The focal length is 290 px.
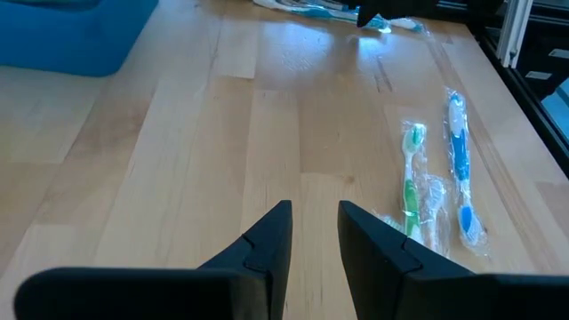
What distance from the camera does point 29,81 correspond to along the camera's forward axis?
0.261 metres

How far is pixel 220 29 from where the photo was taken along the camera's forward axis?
35.1cm

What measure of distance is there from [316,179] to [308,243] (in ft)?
0.188

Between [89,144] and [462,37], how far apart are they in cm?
50.3

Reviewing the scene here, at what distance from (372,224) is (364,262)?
1.1cm

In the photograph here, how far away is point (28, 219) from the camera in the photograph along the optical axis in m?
0.193

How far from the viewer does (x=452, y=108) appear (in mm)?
320

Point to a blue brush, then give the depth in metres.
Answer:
(459, 169), 0.269 metres

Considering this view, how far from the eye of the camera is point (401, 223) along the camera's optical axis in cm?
22.7

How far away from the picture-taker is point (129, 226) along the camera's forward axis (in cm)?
20.1

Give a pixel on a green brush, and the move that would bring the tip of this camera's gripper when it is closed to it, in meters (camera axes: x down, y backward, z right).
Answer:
(411, 181), offset (-0.003, -0.138, 0.097)

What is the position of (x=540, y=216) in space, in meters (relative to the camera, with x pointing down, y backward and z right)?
(0.048, -0.258, 0.229)

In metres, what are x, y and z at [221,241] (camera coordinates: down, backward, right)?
(0.056, -0.204, -0.046)

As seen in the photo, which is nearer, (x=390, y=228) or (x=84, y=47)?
(x=390, y=228)

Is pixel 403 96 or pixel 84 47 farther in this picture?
pixel 403 96

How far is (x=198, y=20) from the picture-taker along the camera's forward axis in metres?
0.356

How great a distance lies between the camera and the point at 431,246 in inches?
8.08

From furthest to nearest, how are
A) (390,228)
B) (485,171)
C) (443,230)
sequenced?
1. (485,171)
2. (443,230)
3. (390,228)

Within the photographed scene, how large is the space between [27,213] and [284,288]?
0.209m
